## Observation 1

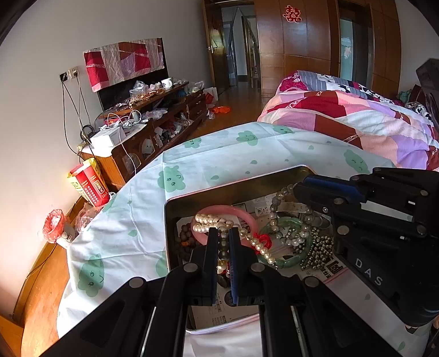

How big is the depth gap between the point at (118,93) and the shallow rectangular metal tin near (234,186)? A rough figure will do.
about 0.94 m
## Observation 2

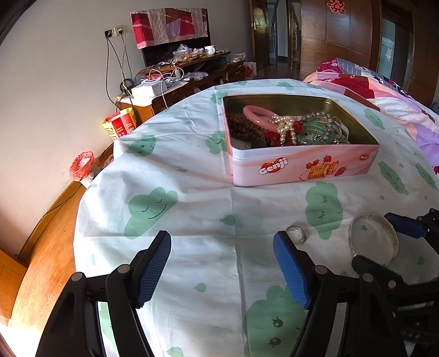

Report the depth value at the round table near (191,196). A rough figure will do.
about 0.17 m
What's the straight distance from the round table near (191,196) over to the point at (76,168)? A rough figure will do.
about 1.27 m
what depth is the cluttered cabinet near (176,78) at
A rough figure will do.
about 1.14 m
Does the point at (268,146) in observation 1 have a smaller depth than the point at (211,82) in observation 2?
yes
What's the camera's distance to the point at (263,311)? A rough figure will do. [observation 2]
about 0.09 m
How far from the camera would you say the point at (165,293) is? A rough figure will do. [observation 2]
about 0.10 m
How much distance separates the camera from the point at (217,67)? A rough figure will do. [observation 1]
about 2.82 m
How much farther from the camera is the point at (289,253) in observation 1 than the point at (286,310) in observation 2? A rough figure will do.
0.09 m
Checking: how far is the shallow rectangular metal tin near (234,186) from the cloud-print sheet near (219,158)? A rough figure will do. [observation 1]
about 0.12 m
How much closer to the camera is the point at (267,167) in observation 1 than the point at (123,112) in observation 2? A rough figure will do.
0.85 m
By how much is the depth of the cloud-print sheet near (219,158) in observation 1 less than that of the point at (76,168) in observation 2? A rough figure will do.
0.63 m
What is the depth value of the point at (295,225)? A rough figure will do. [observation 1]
about 0.18 m
